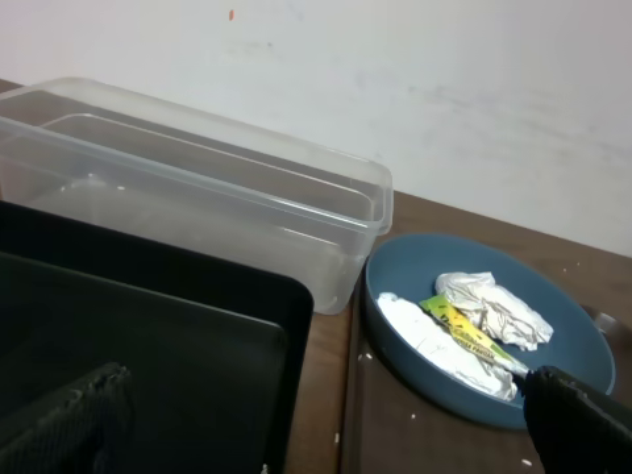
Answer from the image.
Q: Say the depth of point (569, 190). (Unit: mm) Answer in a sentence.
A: The scene depth at point (569, 190) is 582 mm.
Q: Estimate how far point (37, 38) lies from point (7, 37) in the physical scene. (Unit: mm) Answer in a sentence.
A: The Euclidean distance from point (7, 37) to point (37, 38) measures 43 mm.
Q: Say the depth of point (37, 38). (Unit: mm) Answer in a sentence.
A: The distance between the lens and point (37, 38) is 577 mm.
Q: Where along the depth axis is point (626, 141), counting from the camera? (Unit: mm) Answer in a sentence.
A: The depth of point (626, 141) is 541 mm.
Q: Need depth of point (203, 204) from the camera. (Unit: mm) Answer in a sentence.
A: The depth of point (203, 204) is 310 mm.
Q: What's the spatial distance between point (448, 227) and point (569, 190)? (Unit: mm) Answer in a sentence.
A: From point (448, 227) to point (569, 190) it is 190 mm.
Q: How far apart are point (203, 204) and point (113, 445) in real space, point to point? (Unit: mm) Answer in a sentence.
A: The segment joining point (203, 204) and point (113, 445) has a length of 237 mm.
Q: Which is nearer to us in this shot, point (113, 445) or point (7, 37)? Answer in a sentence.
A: Of point (113, 445) and point (7, 37), nearest the camera position is point (113, 445).
